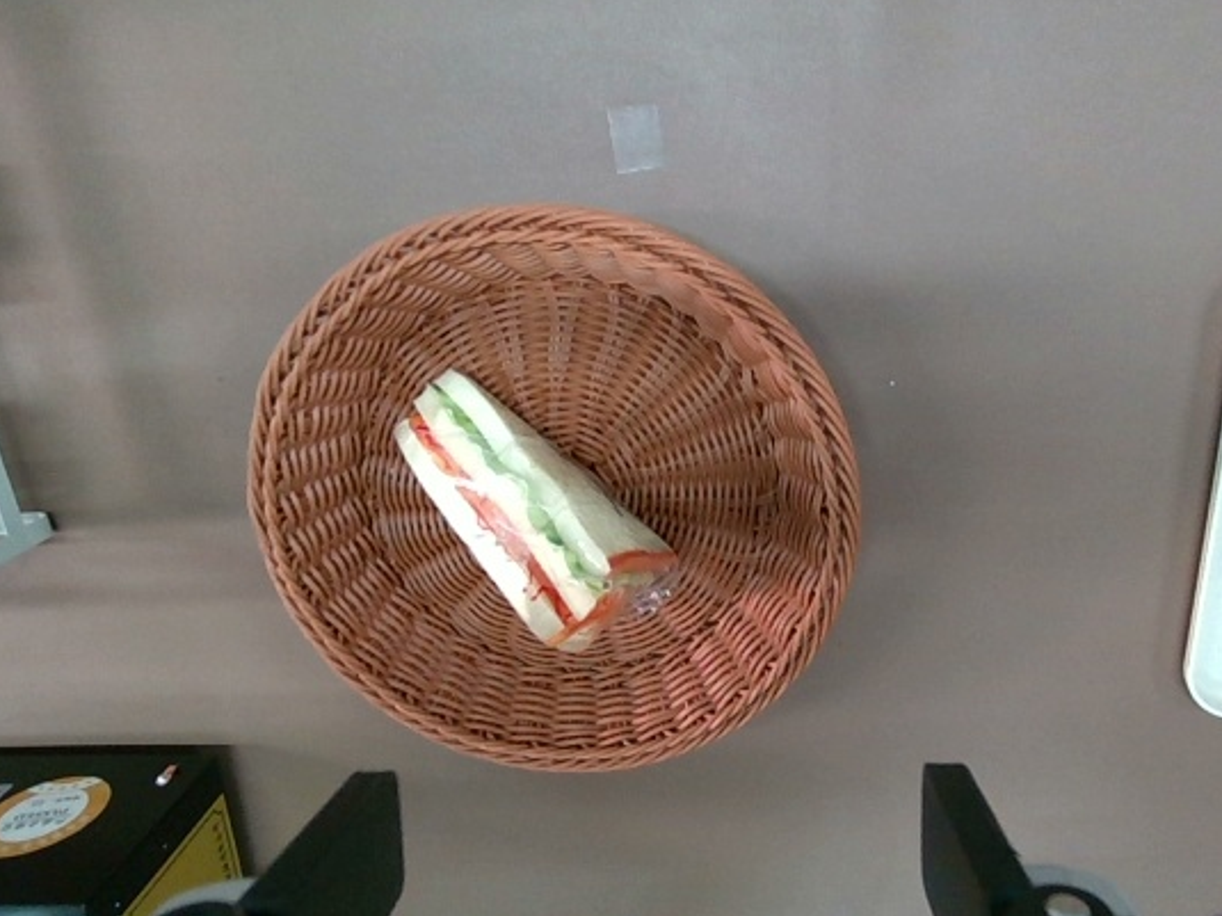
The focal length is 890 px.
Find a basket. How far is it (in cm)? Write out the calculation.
Pixel: (350, 604)
Endpoints: (250, 488), (857, 488)
Apparent size = 857 − 250 = 607 px
Actual size ≈ 29.3 cm
Distance = focal length × actual size ÷ apparent size = 890 × 29.3 ÷ 607 = 43.0 cm
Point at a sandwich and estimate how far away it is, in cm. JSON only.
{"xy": [537, 508], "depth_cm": 38.6}
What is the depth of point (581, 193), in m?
0.437
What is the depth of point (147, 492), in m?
0.491
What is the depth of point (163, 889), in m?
0.471
